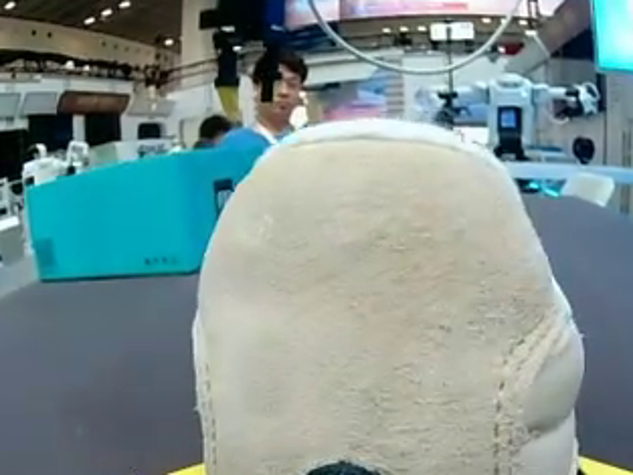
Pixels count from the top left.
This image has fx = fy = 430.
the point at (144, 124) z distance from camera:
6.8 m
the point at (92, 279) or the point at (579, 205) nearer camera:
the point at (92, 279)
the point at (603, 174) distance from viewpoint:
1.9 m
